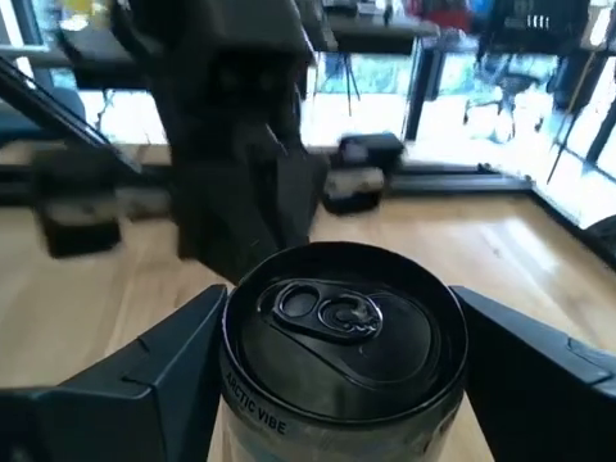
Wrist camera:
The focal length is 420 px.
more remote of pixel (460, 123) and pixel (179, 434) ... pixel (460, 123)
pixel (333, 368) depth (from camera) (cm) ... 8.4
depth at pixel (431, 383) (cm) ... 8.2
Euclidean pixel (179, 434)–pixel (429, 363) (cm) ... 5.0
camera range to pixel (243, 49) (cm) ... 16.6
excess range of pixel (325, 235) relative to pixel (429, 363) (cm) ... 38.1
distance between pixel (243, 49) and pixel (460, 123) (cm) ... 367.5
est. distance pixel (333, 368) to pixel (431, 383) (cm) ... 2.0
